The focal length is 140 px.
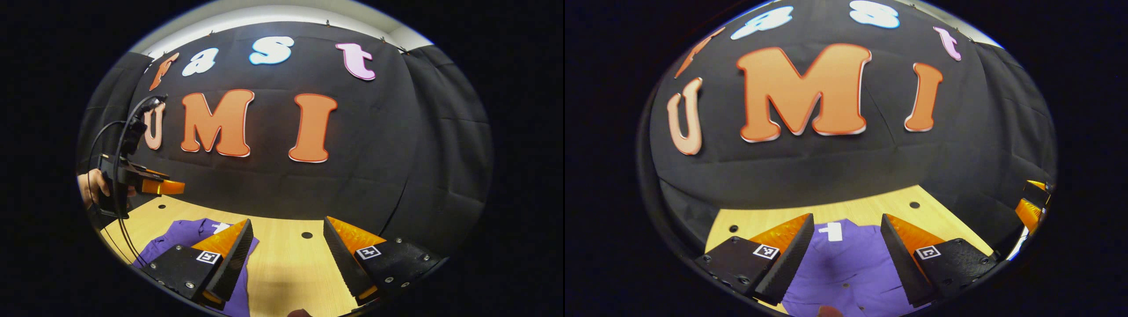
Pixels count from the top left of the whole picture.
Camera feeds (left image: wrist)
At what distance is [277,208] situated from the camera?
0.647 m

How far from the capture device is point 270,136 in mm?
521

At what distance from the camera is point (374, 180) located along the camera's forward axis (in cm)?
56.6

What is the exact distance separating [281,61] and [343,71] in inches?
10.03

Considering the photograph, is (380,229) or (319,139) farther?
(380,229)

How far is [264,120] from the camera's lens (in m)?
0.500

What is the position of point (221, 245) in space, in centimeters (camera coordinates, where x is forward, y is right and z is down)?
(8.6, -4.9, 7.6)

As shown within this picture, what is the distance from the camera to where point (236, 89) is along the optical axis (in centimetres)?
45.6

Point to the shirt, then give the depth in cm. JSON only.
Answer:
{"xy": [184, 235], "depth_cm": 39.6}

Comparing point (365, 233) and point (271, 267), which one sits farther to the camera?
point (271, 267)

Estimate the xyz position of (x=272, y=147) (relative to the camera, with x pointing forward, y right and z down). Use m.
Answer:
(0.537, -0.039, -0.066)

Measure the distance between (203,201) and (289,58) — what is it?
89.1cm

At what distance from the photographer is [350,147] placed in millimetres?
527

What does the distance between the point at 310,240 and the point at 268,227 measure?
8.23 inches

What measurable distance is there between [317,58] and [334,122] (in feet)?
1.063

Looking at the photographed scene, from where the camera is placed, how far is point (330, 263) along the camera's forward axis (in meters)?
0.364

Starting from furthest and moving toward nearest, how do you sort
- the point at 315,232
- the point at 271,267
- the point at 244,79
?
the point at 315,232
the point at 244,79
the point at 271,267

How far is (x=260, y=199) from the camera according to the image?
633 millimetres
